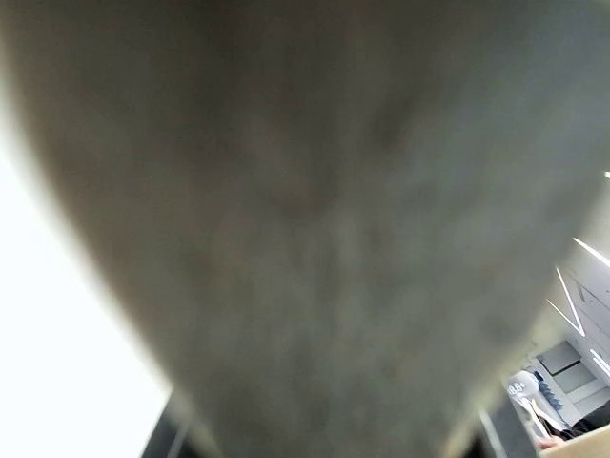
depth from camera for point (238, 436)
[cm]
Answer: 5.8 centimeters
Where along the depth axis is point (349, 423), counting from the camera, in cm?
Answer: 7.2 centimeters
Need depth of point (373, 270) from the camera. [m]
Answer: 0.065 meters
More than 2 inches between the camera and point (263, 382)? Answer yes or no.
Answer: Yes
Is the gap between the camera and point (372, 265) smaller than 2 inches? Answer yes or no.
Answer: No
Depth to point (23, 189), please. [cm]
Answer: 20.7 centimeters
